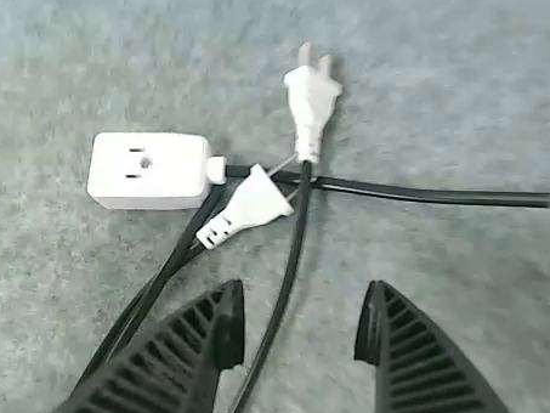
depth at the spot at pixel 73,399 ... 91 mm.
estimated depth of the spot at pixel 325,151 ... 242 mm.
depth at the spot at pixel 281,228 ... 232 mm.
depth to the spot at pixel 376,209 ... 224 mm.
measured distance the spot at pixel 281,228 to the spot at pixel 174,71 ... 111 mm.
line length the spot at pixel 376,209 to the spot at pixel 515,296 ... 62 mm.
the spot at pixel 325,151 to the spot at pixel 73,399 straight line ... 170 mm.
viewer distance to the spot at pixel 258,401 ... 206 mm.
